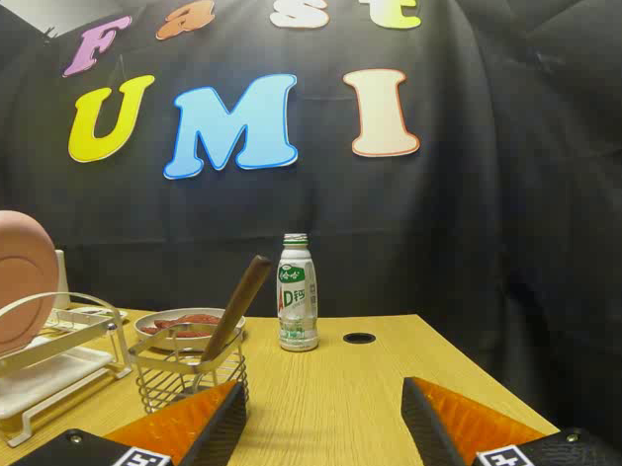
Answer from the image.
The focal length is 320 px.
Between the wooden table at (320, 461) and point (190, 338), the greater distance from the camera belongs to point (190, 338).
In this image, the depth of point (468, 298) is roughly 685 millimeters.
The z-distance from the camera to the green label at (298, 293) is 473 millimeters.
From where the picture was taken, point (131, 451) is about 63 millimeters away.
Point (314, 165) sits 745 millimeters from the camera.
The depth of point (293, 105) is 770 millimeters.
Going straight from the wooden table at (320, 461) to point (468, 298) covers 611 millimeters.
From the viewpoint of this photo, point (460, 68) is 739 millimeters away.
